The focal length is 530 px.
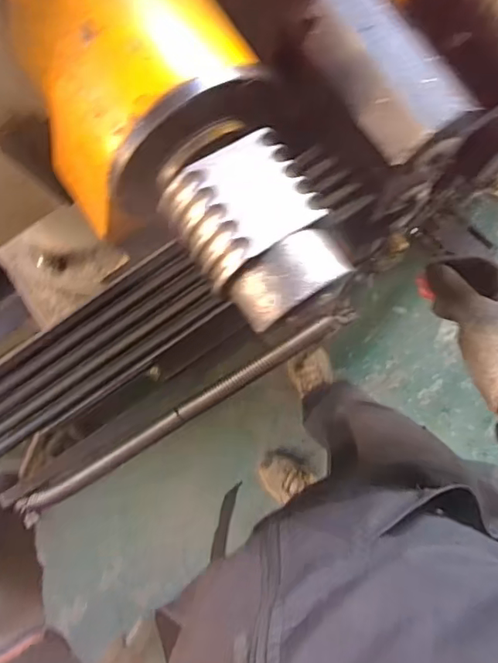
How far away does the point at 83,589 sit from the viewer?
57.85 inches

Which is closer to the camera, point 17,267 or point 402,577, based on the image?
point 402,577

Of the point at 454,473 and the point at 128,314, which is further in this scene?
the point at 454,473

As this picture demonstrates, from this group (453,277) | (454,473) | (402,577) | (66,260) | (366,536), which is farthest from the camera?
(66,260)

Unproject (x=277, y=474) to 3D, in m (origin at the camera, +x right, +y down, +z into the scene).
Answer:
(0.075, 0.380, 1.407)

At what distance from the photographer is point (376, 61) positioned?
0.31m

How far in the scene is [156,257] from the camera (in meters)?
0.39

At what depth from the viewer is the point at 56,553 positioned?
145.0cm

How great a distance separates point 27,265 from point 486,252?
1185 millimetres

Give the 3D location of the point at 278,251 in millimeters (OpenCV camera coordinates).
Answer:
(17, -46, 307)

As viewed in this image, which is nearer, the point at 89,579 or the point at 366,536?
the point at 366,536

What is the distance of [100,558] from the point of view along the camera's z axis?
148.5 centimetres

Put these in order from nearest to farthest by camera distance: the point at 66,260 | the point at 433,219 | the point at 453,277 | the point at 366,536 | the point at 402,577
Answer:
the point at 402,577 → the point at 366,536 → the point at 453,277 → the point at 66,260 → the point at 433,219

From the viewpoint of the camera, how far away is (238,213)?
30.4 cm

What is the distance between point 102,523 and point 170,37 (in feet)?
4.69

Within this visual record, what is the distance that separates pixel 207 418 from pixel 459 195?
0.91 metres

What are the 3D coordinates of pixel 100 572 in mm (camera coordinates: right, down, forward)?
(-415, 673, 1482)

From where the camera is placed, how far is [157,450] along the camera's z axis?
59.50 inches

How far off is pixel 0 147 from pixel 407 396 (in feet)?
4.07

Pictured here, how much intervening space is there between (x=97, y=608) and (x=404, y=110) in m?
1.55

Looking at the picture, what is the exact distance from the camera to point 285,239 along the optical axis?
30.8cm

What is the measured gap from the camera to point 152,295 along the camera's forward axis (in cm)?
39.2

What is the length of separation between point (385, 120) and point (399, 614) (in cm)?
27.5
